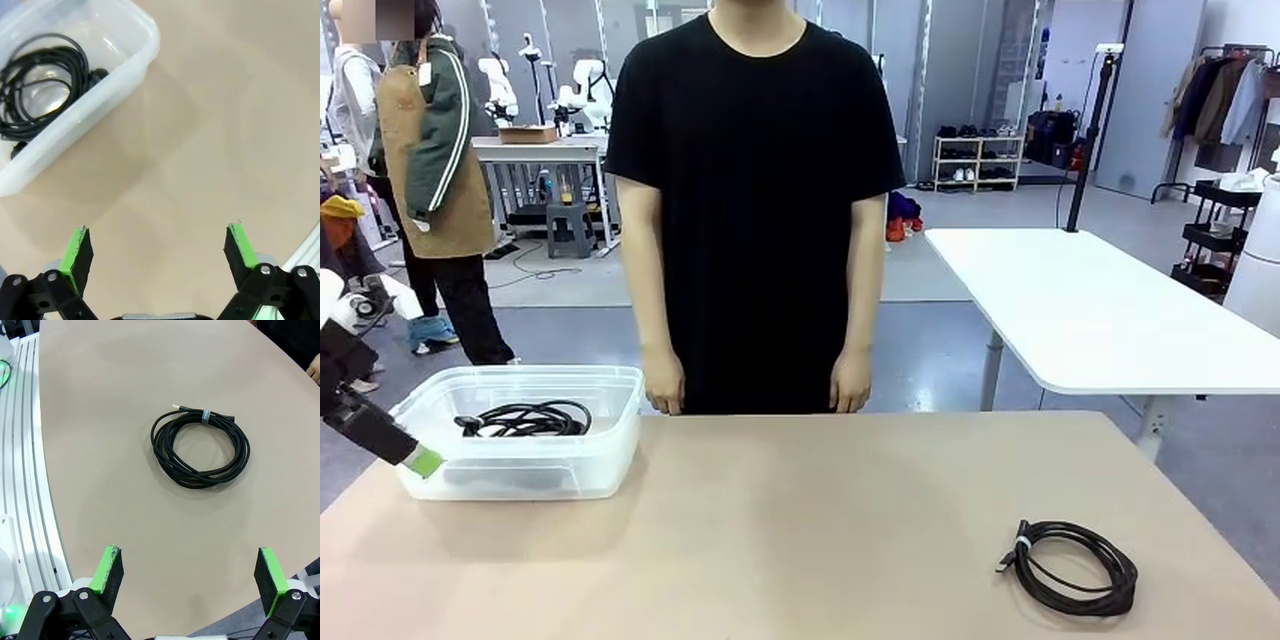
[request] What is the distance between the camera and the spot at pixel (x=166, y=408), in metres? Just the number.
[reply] 0.395
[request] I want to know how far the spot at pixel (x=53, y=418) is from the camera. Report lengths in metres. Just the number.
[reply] 0.384
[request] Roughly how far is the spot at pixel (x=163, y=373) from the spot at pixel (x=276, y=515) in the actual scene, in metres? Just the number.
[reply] 0.332
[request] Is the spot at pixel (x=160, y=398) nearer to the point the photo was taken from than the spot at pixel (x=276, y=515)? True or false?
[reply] false
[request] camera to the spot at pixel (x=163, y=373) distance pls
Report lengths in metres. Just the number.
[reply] 0.440
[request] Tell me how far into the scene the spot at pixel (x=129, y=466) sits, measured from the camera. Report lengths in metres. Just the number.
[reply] 0.342
